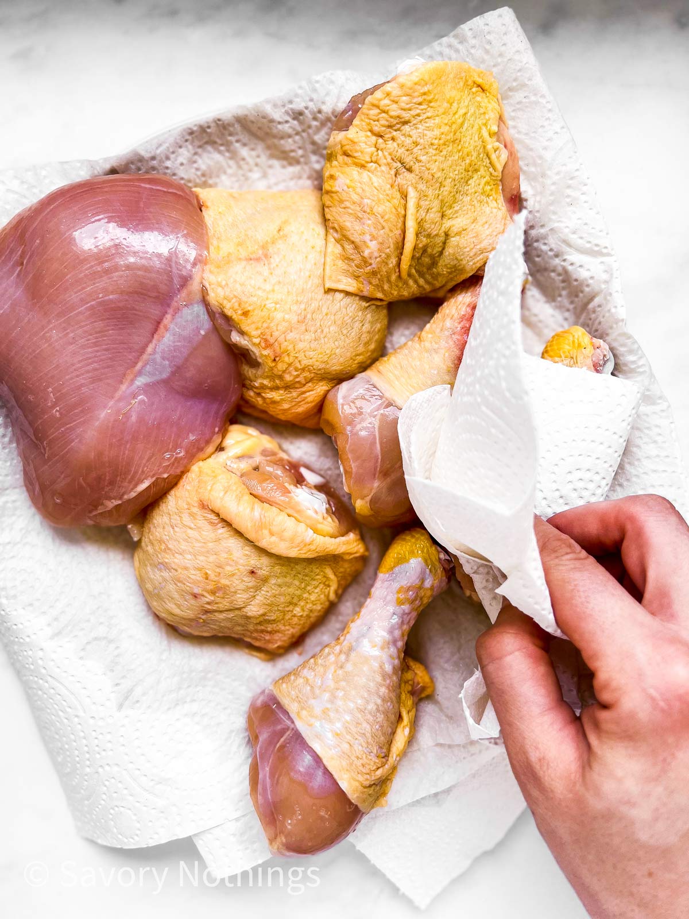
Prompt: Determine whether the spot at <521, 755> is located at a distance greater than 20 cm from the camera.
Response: yes

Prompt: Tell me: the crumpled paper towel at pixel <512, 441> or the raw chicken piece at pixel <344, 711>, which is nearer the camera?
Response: crumpled paper towel

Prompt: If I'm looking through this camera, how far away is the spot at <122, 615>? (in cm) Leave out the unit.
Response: 45.3

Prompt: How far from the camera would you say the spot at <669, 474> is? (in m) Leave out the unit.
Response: 0.425

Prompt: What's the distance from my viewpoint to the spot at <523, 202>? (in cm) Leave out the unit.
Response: 44.0

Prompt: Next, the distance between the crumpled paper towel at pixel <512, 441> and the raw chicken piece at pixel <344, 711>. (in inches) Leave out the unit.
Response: 5.4

